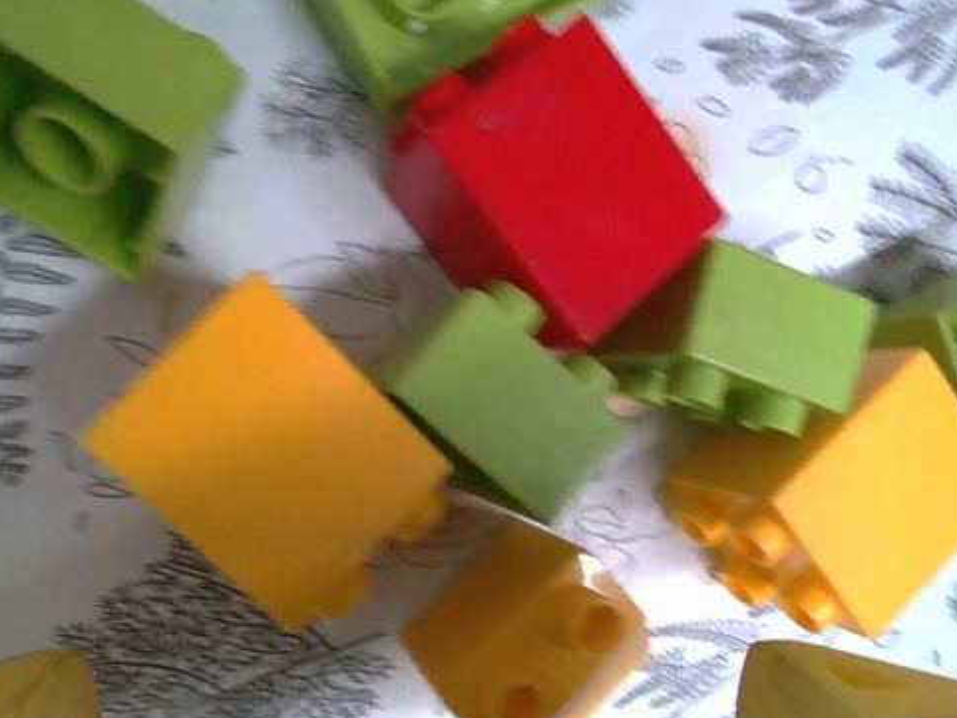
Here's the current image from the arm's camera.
If a detector's box for the red block near 540,176 landed squarely on the large orange-yellow block near 836,524, is the box displaced to the left or right of where it belongs?
Right.
Which of the red block near 540,176 or the green brick near 88,106 would a right-to-left scan of the image pass over second?
The green brick.
If a horizontal line swept down the image from its top edge, which would it touch first, the red block near 540,176 or the large orange-yellow block near 836,524?
The red block.
To slide the large orange-yellow block near 836,524 horizontally in the image until it touches the green brick near 88,106, which way does the large orange-yellow block near 836,524 move, right or left?
Left.
